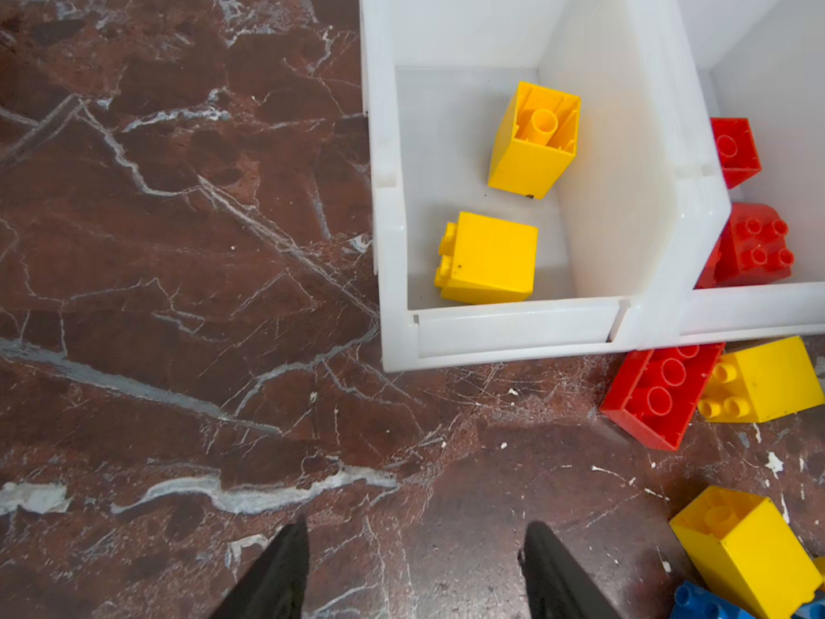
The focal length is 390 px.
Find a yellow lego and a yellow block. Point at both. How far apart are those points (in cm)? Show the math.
Yellow lego: pixel (538, 131), depth ≈ 18.4 cm
Yellow block: pixel (746, 552), depth ≈ 16.7 cm
Gap across the image ≈ 19.7 cm
Depth gap = 18.4 − 16.7 = 1.7 cm
Straight-line distance = √(gap across the image² + depth gap²) = √(19.7² + 1.7²) = 19.8 cm
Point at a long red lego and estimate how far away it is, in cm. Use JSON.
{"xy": [650, 403], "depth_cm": 19.4}
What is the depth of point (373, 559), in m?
0.180
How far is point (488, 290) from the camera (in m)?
0.180
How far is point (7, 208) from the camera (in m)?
0.193
